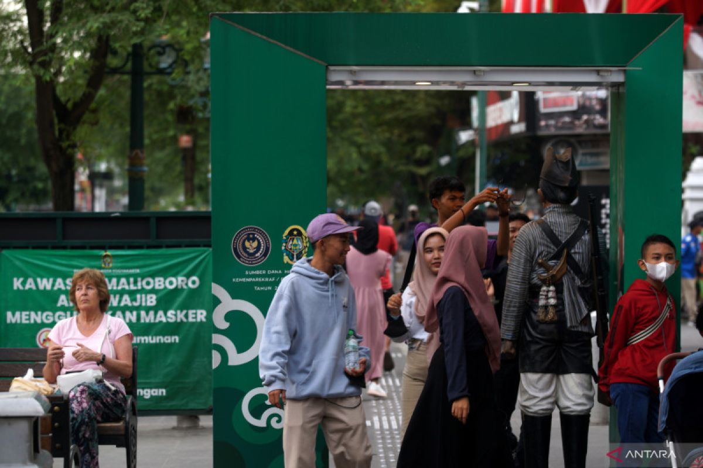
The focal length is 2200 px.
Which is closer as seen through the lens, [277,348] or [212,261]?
[277,348]

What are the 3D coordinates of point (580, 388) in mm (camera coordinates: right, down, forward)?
(1411, 950, 13531)

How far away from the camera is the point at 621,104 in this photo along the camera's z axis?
14961 mm

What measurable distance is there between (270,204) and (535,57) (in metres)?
2.00

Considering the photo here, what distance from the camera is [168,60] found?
35.9 m

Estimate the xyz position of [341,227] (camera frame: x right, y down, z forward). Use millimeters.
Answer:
(-56, -34, 12023)

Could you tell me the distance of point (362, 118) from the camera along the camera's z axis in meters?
71.3

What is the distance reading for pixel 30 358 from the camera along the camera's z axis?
50.0ft

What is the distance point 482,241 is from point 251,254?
260cm

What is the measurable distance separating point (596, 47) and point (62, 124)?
58.0 feet

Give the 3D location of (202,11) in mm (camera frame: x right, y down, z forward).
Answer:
(-1879, -2813, 27828)

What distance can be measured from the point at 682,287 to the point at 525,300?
26549 millimetres

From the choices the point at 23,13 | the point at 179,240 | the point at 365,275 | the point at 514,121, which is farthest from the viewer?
the point at 514,121

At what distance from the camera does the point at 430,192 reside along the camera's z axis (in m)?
15.2

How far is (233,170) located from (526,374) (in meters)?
2.44

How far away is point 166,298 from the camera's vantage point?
19672 mm

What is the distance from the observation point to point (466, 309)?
1230 cm

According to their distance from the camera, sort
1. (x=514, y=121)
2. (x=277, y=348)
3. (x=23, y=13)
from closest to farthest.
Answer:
(x=277, y=348)
(x=23, y=13)
(x=514, y=121)

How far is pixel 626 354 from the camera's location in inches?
529

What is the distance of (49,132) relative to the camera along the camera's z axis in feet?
95.5

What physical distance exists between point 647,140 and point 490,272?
1.87m

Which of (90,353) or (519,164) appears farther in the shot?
(519,164)
